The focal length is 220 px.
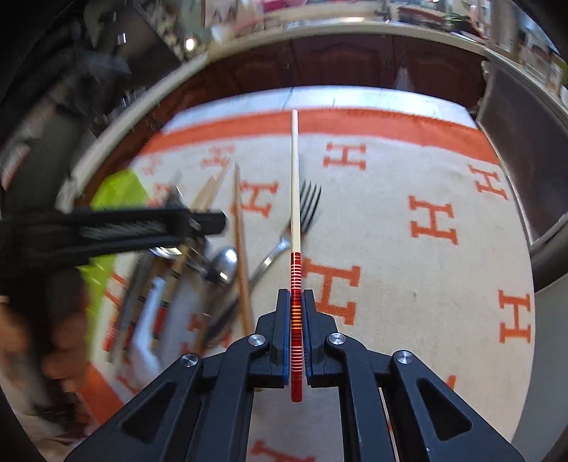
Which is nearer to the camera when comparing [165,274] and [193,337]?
[193,337]

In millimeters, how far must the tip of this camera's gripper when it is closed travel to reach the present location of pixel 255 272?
63

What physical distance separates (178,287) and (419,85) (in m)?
0.91

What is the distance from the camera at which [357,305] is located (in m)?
0.15

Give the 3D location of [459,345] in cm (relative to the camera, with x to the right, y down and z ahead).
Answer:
(12.1, 7.4, 11.1)

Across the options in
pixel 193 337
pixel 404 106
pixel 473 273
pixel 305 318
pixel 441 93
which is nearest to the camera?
pixel 305 318

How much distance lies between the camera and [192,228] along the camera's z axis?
0.479ft

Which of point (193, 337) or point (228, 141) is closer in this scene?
point (193, 337)

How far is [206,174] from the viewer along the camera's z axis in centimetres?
26.6

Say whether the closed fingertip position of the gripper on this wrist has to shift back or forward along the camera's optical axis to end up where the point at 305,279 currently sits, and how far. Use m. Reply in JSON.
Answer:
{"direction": "forward", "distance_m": 0.037}

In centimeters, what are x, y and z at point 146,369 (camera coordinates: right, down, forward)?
(-14.7, 12.6, 15.4)

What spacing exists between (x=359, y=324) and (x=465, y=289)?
92mm

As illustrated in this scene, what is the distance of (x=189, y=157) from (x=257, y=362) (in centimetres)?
33.7

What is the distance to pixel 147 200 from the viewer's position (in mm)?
282

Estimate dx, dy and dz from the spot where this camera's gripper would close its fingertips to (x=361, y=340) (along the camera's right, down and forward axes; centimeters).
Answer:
(4.6, 3.0, 0.6)

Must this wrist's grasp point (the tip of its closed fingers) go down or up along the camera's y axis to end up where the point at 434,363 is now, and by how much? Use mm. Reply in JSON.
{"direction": "down", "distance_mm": 47}

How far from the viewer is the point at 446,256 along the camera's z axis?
14.5 centimetres

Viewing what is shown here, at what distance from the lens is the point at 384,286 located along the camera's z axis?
0.489 ft

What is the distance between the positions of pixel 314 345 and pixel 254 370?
24mm

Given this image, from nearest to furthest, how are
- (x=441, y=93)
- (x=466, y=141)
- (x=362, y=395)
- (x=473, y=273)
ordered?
(x=362, y=395) < (x=473, y=273) < (x=466, y=141) < (x=441, y=93)

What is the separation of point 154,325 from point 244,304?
0.10 m

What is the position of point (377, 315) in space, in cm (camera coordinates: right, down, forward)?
(6.0, 5.1, 14.1)

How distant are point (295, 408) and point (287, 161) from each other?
0.24m

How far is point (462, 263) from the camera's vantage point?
0.14 m

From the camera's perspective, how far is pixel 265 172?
0.24 meters

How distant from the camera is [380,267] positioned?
0.16 meters
